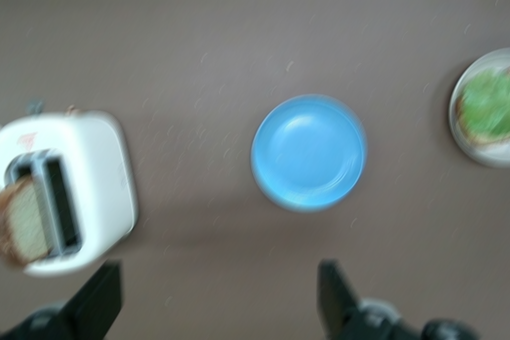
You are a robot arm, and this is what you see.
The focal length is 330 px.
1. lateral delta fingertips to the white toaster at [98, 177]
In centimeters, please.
Just about 20.0 centimeters left.
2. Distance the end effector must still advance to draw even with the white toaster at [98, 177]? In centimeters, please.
Approximately 32.0 centimeters.
